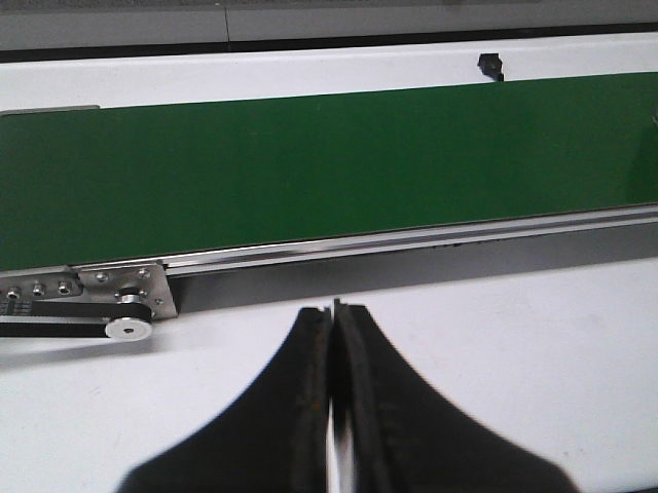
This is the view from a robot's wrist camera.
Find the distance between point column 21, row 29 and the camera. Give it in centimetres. About 53.0 centimetres
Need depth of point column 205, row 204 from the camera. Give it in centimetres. About 34.1 centimetres
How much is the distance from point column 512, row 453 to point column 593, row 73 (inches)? About 24.6 inches
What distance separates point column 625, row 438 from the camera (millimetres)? About 324 millimetres
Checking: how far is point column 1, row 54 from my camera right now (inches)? About 21.6 inches
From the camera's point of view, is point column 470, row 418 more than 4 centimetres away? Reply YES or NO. YES
